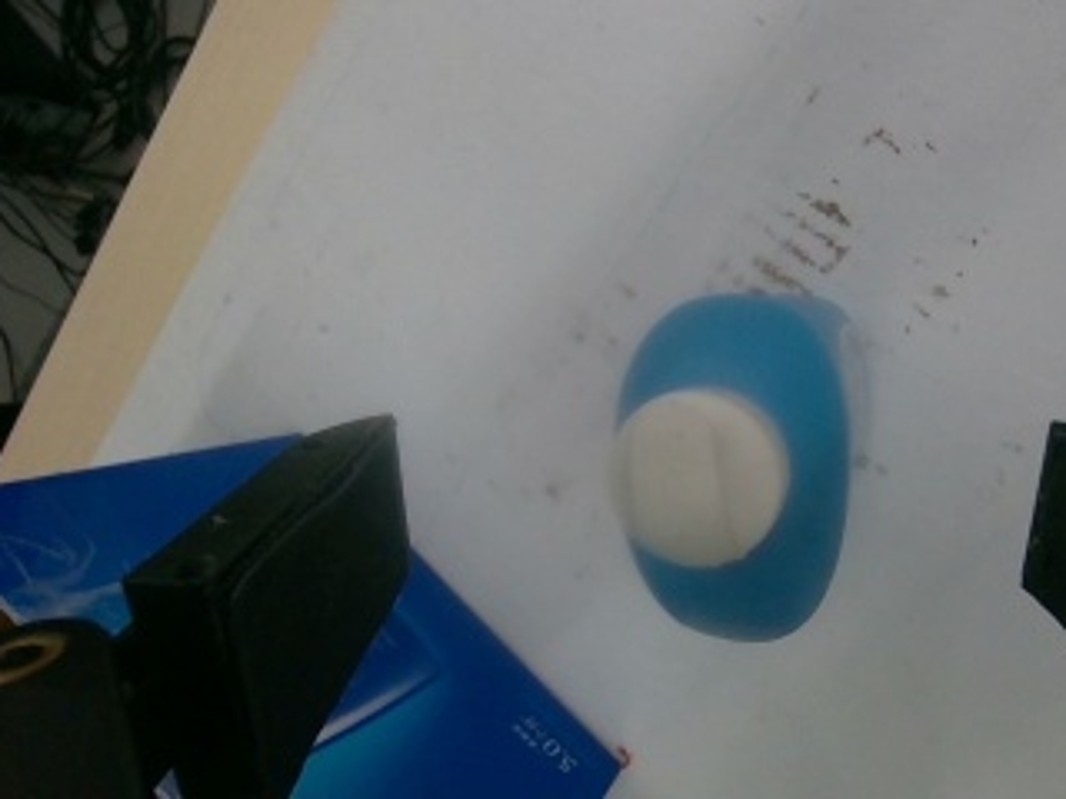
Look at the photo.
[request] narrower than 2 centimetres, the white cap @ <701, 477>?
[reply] no
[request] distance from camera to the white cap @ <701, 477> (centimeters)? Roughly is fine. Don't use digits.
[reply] twelve centimetres
